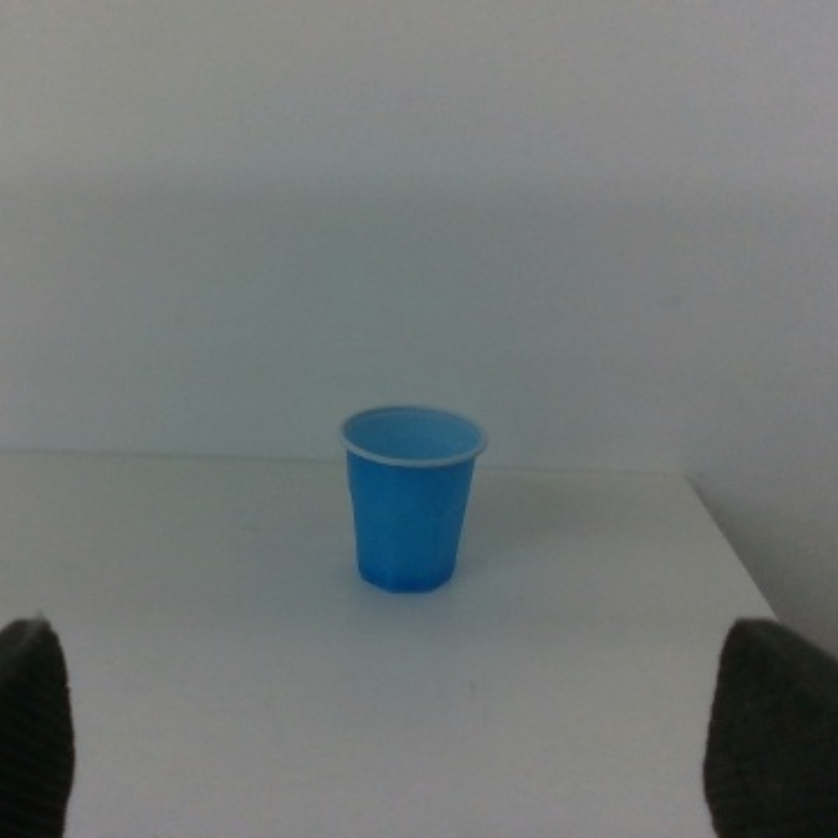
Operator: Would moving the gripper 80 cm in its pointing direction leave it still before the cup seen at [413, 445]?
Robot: No.
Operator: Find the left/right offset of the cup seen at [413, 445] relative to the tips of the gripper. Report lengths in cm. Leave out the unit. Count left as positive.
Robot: -3.2
